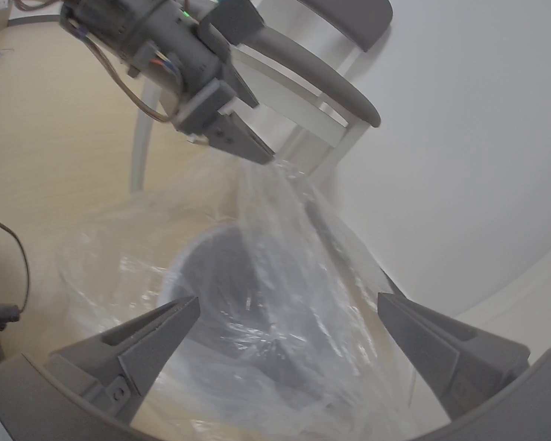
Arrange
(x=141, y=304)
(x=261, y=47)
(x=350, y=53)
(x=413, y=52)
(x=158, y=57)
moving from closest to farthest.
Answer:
(x=158, y=57), (x=261, y=47), (x=141, y=304), (x=413, y=52), (x=350, y=53)

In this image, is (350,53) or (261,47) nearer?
(261,47)

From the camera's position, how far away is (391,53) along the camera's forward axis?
399 millimetres

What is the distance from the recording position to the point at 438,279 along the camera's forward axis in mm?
512

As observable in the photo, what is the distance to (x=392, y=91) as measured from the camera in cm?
44.5

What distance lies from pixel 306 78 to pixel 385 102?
0.431 m

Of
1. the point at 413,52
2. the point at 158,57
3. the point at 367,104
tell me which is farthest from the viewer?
the point at 413,52

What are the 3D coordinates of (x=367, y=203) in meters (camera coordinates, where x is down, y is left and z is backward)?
(-0.053, -0.308, -0.603)

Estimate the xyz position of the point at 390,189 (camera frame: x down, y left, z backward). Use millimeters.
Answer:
(-92, -365, -545)

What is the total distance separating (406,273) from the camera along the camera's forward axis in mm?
579

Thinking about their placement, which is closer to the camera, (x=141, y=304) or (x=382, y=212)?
(x=141, y=304)

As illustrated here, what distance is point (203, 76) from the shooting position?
0.330 ft

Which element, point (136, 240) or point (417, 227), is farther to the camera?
point (417, 227)

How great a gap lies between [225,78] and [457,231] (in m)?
0.694

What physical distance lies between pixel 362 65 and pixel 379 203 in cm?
46.2

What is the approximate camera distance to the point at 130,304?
0.986 ft

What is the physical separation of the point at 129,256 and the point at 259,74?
1.378 ft

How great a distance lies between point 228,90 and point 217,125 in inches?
1.08

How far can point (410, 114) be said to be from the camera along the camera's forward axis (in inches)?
17.23

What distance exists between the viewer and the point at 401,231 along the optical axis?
557 millimetres

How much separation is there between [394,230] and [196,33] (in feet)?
2.218

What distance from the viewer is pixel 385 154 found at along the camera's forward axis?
522mm

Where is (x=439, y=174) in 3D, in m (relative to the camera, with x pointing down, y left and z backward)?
(-0.125, -0.482, -0.440)
